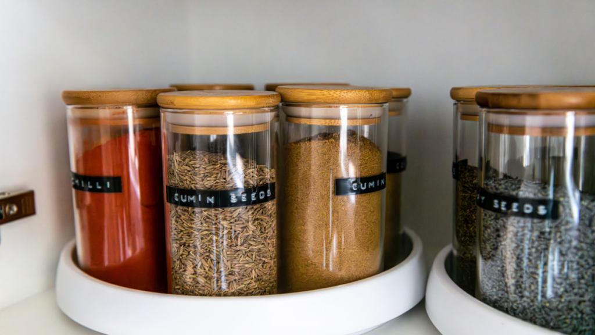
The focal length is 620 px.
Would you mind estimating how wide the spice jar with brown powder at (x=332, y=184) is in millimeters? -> Close to 58 mm.
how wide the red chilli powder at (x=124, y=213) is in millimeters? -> Close to 48 mm.
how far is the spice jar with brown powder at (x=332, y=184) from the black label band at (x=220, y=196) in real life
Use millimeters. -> I get 60 mm.
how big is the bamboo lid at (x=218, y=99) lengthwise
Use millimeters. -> Probably 61 mm.
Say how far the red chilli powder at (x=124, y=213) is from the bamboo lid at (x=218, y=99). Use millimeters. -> About 99 mm.
